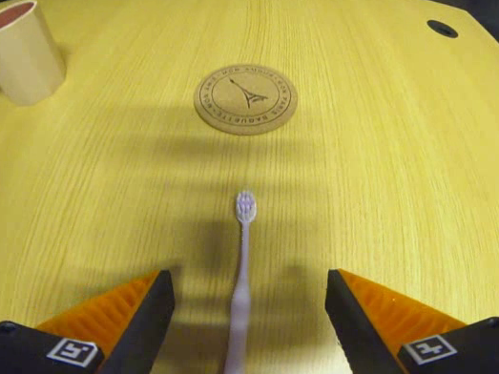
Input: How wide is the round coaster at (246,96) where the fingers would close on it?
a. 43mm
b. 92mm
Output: b.
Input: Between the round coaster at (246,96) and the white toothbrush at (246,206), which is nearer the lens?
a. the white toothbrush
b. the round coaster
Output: a.
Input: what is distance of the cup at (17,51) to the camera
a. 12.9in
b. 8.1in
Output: b.
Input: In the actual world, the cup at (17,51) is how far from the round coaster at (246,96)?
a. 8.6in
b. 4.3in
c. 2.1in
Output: a.
